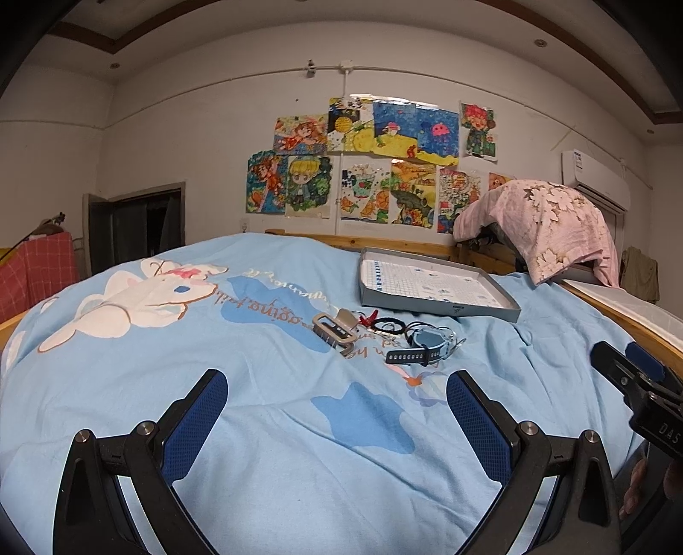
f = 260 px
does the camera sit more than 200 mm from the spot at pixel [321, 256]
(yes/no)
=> Yes
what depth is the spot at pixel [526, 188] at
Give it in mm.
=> 682 mm or so.
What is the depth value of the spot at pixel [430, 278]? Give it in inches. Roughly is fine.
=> The spot at pixel [430, 278] sits about 24 in away.
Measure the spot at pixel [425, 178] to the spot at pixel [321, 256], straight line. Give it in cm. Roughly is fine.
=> 102 cm
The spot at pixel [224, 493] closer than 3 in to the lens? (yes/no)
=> No
